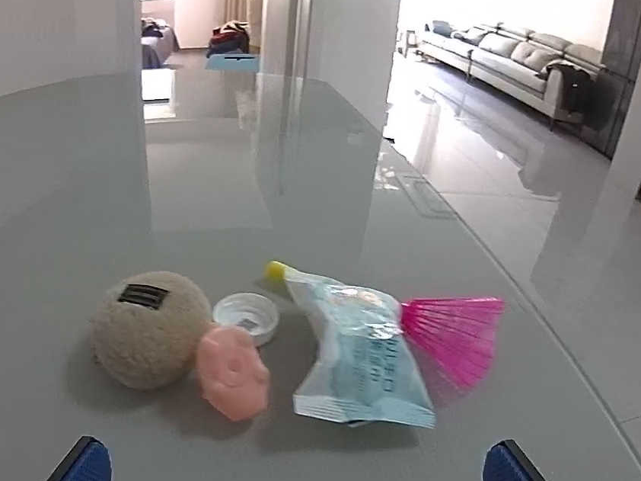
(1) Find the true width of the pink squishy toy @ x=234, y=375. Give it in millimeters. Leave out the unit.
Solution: 37
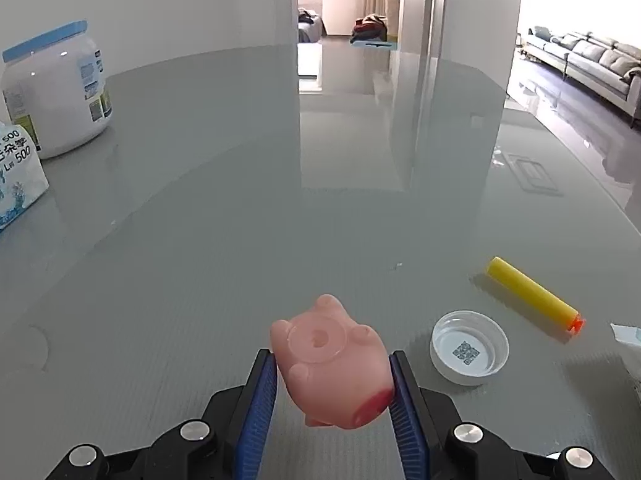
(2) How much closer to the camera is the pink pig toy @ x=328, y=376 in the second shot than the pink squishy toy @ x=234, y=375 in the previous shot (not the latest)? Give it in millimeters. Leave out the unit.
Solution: 124
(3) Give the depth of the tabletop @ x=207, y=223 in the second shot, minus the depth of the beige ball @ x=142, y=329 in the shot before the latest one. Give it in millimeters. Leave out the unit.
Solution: 36
